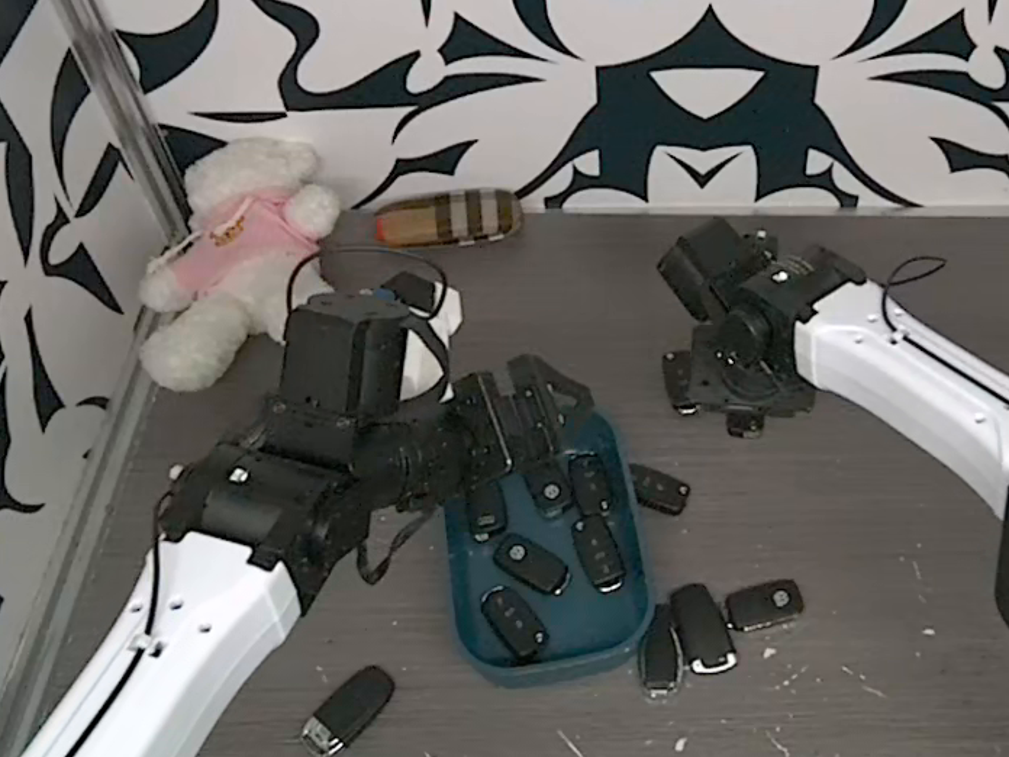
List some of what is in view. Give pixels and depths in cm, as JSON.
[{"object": "black car key", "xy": [358, 706], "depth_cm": 87.0}, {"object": "black car key", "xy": [776, 604], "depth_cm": 92.4}, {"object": "black car key right side", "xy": [598, 535], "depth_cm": 96.0}, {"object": "black car key in box", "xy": [593, 501], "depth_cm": 98.0}, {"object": "black flip key silver end", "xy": [660, 666], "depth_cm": 89.5}, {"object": "black car key", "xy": [709, 646], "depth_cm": 90.2}]
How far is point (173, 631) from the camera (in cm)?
48.1
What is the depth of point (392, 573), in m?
0.665
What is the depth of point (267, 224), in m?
1.088
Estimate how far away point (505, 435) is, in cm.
67.1
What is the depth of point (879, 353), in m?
0.656
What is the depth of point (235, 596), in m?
0.498
